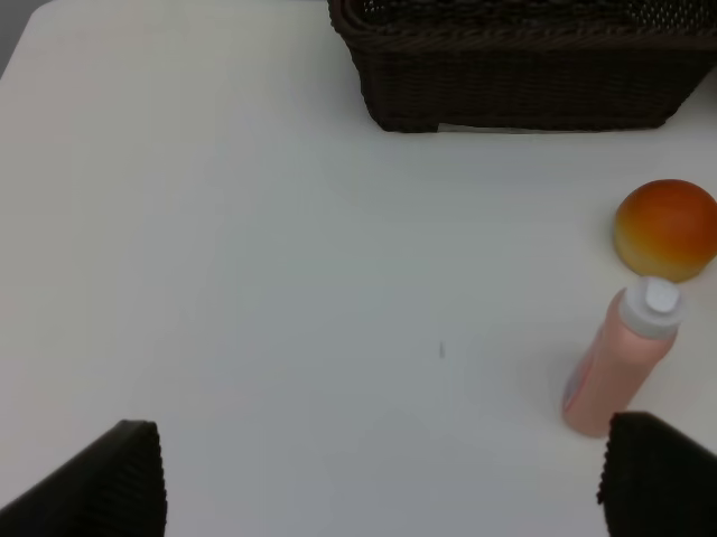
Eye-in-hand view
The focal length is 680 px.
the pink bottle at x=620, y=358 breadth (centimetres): 3.1
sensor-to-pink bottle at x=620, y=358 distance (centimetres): 31.6
